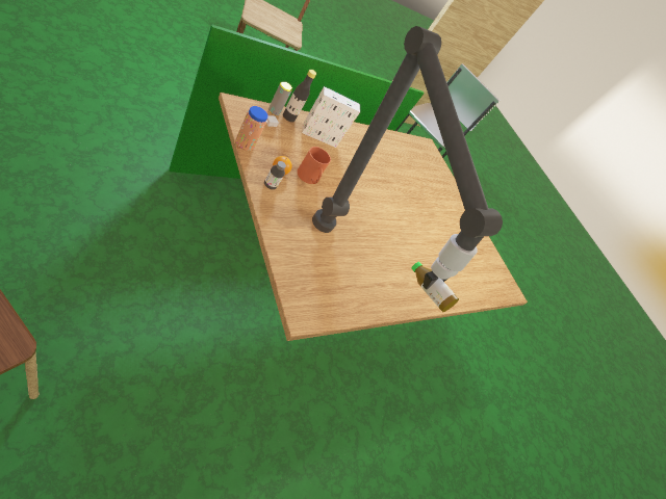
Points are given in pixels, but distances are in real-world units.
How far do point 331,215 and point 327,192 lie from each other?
0.231 m

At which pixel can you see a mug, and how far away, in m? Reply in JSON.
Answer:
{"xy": [313, 167], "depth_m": 1.505}

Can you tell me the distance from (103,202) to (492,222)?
1.819 meters

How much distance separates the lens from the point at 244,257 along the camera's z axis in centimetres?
219.1

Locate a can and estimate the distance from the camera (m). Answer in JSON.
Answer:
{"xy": [280, 98], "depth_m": 1.640}

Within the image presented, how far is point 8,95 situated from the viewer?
6.684 feet

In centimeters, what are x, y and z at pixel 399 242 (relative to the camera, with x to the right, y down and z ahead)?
(26.7, -2.7, 163.9)

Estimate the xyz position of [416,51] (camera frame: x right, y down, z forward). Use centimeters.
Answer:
(21.5, -51.0, 104.1)

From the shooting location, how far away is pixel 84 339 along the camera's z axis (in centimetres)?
159.8

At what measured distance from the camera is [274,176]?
4.590 feet

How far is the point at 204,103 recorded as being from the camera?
77.13 inches

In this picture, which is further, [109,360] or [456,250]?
[109,360]

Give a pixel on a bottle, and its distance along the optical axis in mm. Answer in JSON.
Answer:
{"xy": [436, 289], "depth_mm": 1057}

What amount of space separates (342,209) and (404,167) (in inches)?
28.72

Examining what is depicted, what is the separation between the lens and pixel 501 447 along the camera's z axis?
7.655 ft

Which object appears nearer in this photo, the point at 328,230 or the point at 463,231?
the point at 463,231

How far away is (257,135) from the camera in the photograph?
1.449 m

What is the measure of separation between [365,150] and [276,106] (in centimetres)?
61.3

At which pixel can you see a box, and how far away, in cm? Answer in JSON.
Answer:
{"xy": [330, 117], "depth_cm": 167.4}

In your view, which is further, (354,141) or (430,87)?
(354,141)

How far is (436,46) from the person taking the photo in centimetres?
105.6
